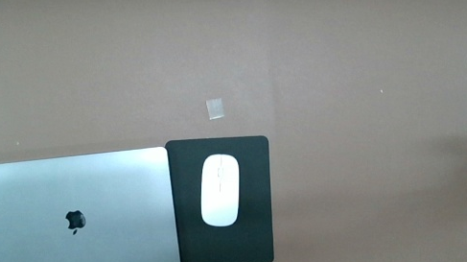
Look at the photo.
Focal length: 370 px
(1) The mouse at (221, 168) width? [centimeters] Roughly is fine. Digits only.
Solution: 6
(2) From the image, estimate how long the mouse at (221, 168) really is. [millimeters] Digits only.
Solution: 113
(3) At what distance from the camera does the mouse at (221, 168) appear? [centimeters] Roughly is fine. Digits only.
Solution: 58
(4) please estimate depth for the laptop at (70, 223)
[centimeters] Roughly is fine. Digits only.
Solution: 58
